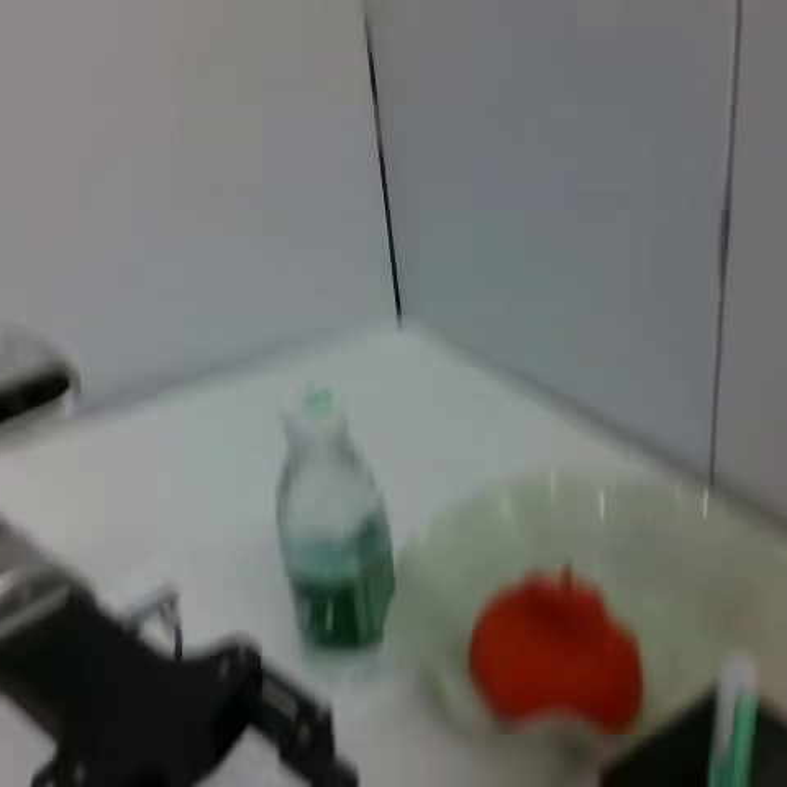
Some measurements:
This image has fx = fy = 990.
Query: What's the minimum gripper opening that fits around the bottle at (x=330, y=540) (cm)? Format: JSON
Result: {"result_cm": 5.8}
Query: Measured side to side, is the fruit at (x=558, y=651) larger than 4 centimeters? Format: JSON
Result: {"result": true}
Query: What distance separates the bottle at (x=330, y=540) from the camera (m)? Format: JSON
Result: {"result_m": 0.508}
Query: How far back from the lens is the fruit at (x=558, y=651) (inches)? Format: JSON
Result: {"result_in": 19.5}
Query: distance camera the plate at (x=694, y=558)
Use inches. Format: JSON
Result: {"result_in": 22.8}
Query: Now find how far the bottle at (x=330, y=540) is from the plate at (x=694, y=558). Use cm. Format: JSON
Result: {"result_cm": 22.0}
